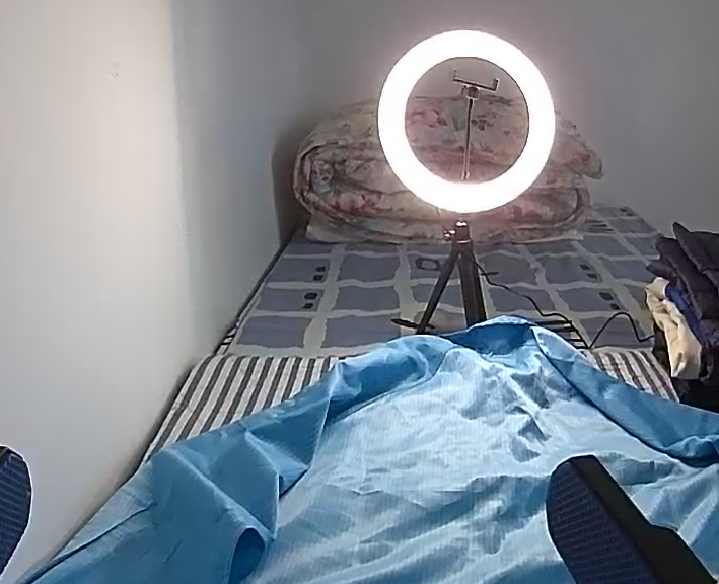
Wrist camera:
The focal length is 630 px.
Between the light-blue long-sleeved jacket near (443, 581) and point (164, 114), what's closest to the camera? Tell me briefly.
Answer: Going with the light-blue long-sleeved jacket near (443, 581).
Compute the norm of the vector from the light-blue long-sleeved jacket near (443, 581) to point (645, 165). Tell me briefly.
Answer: About 175 cm, straight-line.
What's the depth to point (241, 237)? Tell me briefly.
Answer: Approximately 123 cm.
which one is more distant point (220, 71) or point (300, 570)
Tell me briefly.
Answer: Looks like point (220, 71).
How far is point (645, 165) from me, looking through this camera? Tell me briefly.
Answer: Around 189 cm.
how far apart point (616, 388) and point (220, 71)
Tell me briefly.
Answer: Looks like 83 cm.
